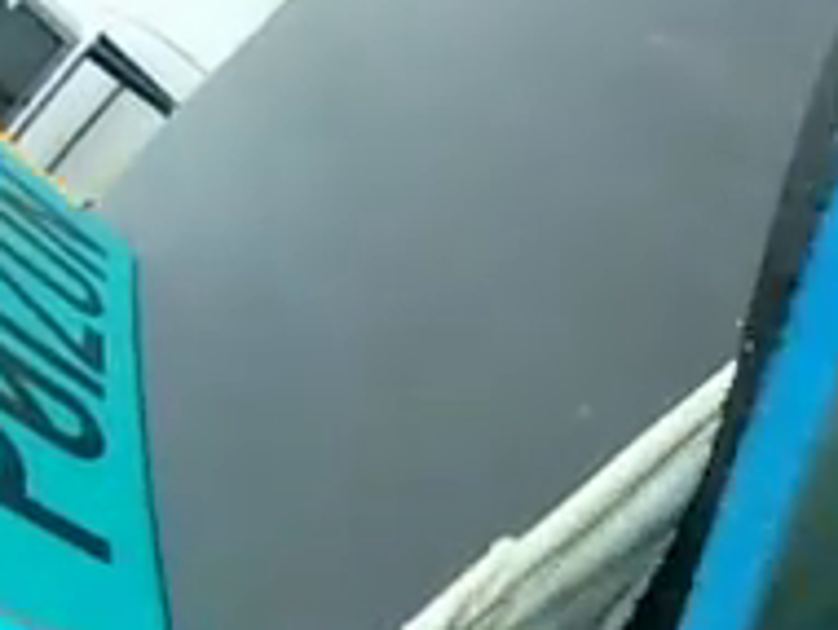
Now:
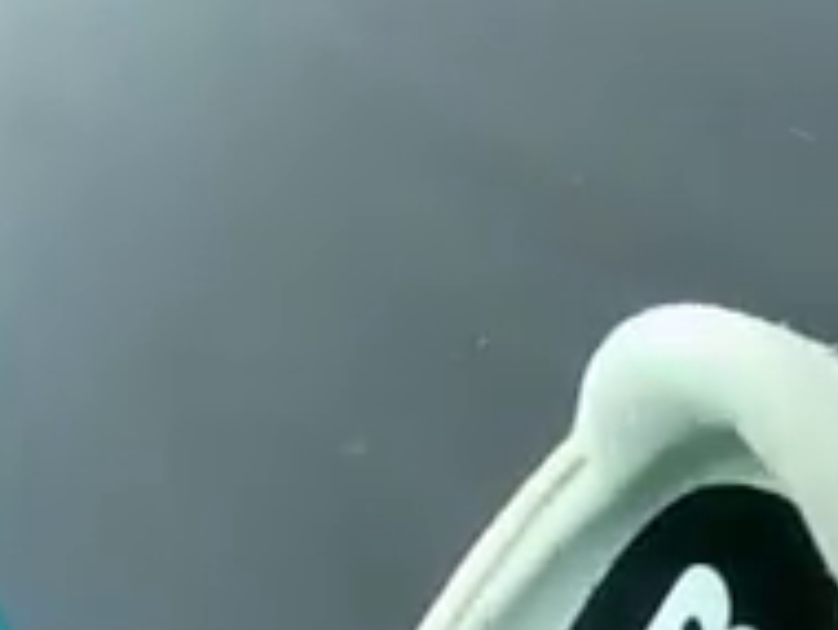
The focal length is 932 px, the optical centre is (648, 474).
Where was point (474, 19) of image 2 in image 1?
[779, 38]
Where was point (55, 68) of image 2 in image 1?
[360, 52]
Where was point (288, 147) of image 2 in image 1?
[575, 133]
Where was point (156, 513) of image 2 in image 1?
[356, 450]
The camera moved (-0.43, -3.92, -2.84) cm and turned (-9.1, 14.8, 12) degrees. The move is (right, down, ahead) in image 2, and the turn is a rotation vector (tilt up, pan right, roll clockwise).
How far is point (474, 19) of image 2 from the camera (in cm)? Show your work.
Match in image 1: (779, 38)
Lens distortion: too large to triangulate
Estimated depth ≈ 31.3 cm
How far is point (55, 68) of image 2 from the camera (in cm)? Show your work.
Match in image 1: (360, 52)
Lens distortion: too large to triangulate
Estimated depth ≈ 44.0 cm
